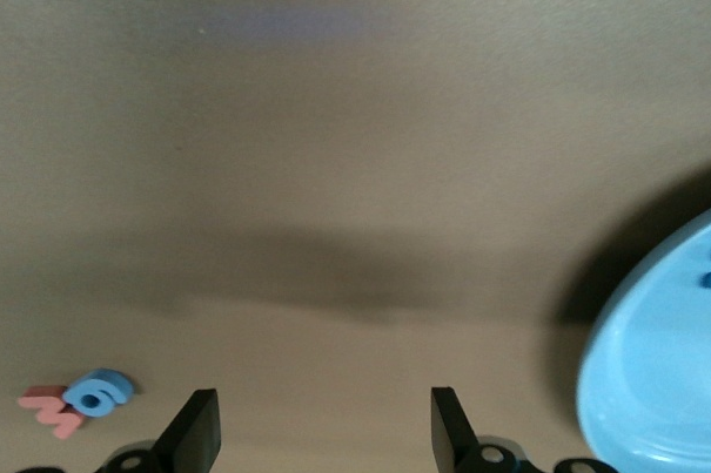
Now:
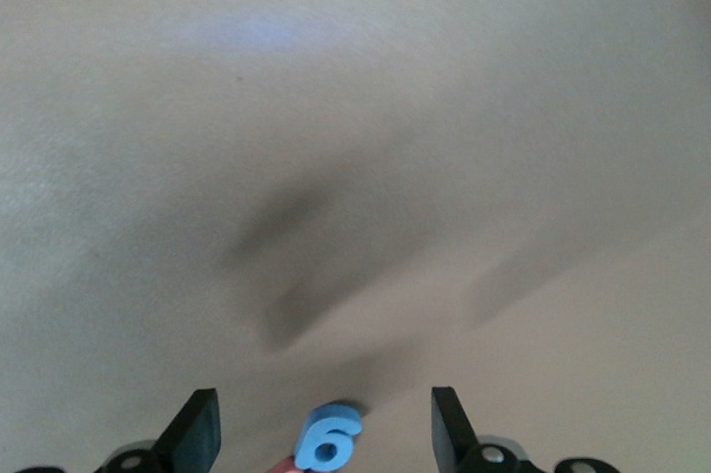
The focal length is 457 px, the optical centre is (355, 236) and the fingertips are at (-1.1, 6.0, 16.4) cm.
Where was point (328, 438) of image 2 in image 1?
[97, 394]
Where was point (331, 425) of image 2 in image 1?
[104, 387]
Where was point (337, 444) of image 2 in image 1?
[102, 401]
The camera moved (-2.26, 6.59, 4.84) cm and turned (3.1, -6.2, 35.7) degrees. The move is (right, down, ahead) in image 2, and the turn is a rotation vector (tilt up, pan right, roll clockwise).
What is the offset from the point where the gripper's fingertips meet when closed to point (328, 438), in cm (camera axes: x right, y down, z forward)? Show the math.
Match in image 1: (97, 394)
Lens distortion: small
Without the rotation = (97, 394) rotated by (-3.1, 6.2, -35.7) degrees = (293, 520)
Shift in y = 520 - 438 = 82 px
Pixels from centre = 520 - 236 = 284 px
Depth = (focal length × move down - pixels from centre × move ahead) / shift = (457 × 6.59 - 284 × 4.84) / 82 = (3011.63 - 1374.56) / 82 = 1637.07 / 82 = 20.0 cm
Right of the camera = (x - centre x) × depth / focal length = (328 - 355) × 20.0 / 457 = -1.2 cm
Down from the camera = (y - centre y) × depth / focal length = (438 - 236) × 20.0 / 457 = 8.8 cm
From the fingertips = (right, down, depth) - fingertips = (-1.2, 8.8, 20.0) - (-1.1, 6.0, 16.4) = (-0.1, 2.8, 3.6) cm
Would closing now pinch that exact spot? no
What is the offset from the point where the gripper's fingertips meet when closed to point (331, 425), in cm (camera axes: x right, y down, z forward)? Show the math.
Match in image 1: (104, 387)
Lens distortion: small
Without the rotation = (104, 387) rotated by (-3.1, 6.2, -35.7) degrees = (294, 510)
Shift in y = 510 - 425 = 85 px
Pixels from centre = 510 - 236 = 274 px
Depth = (focal length × move down - pixels from centre × move ahead) / shift = (457 × 6.59 - 274 × 4.84) / 85 = (3011.63 - 1326.16) / 85 = 1685.47 / 85 = 19.8 cm
Right of the camera = (x - centre x) × depth / focal length = (331 - 355) × 19.8 / 457 = -1.0 cm
Down from the camera = (y - centre y) × depth / focal length = (425 - 236) × 19.8 / 457 = 8.2 cm
From the fingertips = (right, down, depth) - fingertips = (-1.0, 8.2, 19.8) - (-1.1, 6.0, 16.4) = (0.1, 2.2, 3.4) cm
Would closing now pinch that exact spot? no
